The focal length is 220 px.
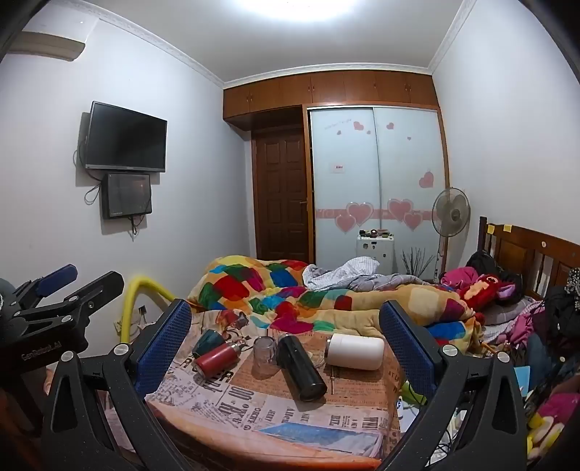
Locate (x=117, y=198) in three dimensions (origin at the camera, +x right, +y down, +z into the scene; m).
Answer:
(-1.049, -0.263, 1.121)

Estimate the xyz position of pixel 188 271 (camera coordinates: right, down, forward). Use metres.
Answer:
(-0.884, 0.302, 1.967)

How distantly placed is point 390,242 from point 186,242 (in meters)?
1.853

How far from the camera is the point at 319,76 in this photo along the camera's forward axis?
6.680 feet

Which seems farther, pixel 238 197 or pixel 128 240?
pixel 238 197

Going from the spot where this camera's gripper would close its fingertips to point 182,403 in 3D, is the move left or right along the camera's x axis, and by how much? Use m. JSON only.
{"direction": "left", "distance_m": 0.231}

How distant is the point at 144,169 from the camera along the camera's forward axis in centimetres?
132.4

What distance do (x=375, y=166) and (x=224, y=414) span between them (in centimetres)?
234.4

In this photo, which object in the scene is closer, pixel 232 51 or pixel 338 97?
pixel 232 51

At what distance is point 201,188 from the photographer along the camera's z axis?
7.089ft

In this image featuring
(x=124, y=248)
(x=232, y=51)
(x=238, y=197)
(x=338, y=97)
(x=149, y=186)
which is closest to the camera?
(x=124, y=248)

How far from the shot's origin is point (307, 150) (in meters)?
2.249

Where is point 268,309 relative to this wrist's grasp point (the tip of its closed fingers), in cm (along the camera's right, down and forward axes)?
(-6.8, 29.6, 90.4)

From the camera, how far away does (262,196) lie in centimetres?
315.4

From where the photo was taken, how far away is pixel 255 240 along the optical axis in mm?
3304

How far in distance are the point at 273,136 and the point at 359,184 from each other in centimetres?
152.0

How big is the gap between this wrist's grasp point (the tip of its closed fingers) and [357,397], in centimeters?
42.9

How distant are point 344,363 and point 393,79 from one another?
106.56 inches

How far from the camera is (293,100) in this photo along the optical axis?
2.175 metres

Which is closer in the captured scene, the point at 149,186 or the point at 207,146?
the point at 149,186

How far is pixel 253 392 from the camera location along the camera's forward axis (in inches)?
16.83

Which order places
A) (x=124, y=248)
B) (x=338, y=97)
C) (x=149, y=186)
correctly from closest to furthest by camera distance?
(x=124, y=248) < (x=149, y=186) < (x=338, y=97)

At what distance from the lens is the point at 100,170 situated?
1013 mm

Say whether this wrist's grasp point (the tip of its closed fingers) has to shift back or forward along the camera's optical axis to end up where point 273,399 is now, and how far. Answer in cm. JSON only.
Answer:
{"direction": "forward", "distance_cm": 27.4}

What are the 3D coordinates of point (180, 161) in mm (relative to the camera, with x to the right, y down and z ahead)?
(-932, -714, 1803)

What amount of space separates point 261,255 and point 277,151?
152.5cm

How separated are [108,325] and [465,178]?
10.073 feet
